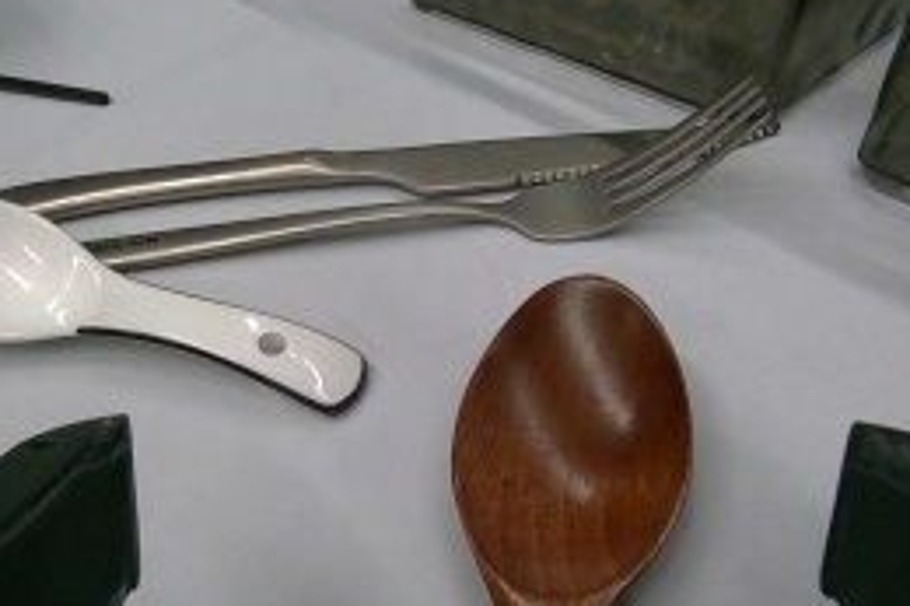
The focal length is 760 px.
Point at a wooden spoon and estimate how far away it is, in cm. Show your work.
Location: (572, 443)
Opposite edges: (470, 541), (663, 541)
Apparent size = 663 - 470 = 193 px
True size ~ 3.1 cm
Distance = focal length * true size / apparent size = 760 * 3.1 / 193 = 12.2 cm
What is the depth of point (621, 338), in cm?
14.3
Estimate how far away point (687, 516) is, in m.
0.13
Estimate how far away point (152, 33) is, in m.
0.31
